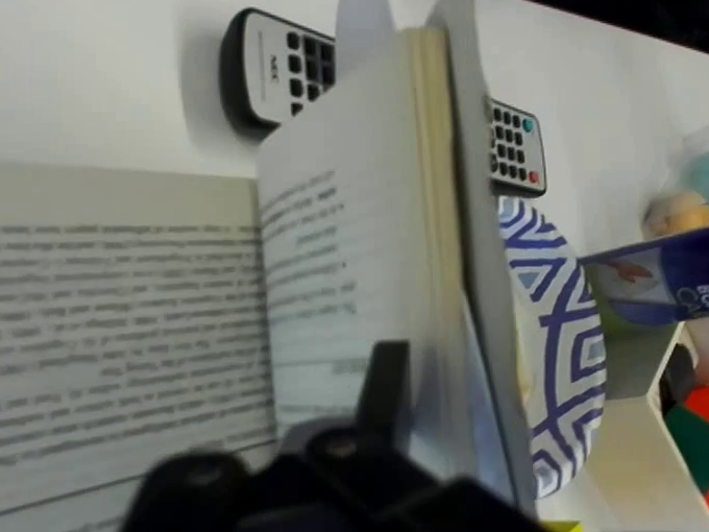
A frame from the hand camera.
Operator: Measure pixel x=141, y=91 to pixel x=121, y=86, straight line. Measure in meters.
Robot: approx. 0.008 meters
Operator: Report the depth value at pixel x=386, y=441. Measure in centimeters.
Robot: approx. 11.8 centimeters
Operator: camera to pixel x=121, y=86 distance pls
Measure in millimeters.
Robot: approx. 305 millimeters
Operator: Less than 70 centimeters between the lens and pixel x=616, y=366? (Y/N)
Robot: Y
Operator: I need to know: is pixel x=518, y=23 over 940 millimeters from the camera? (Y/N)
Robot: N
